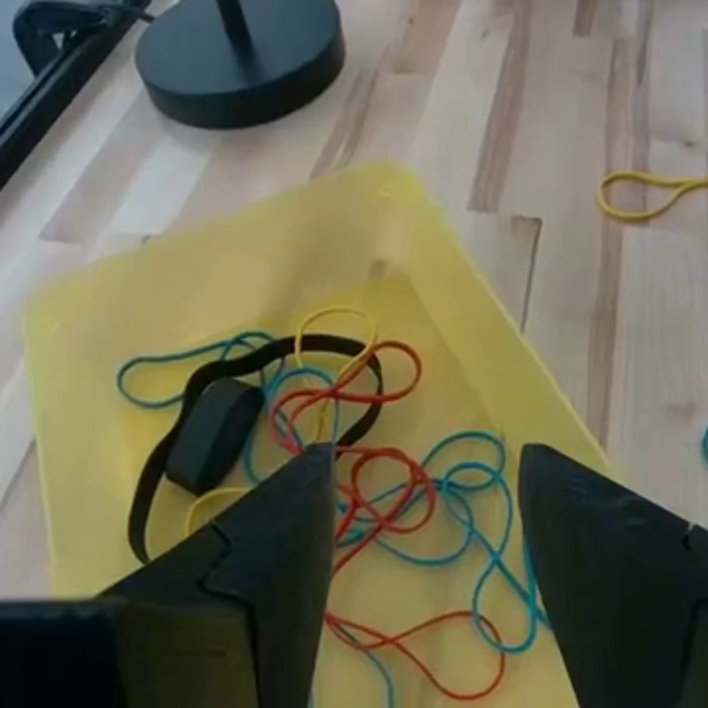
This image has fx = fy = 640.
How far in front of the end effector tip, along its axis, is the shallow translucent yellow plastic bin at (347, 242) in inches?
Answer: 9.4 inches
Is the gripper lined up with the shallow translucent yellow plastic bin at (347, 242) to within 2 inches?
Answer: Yes
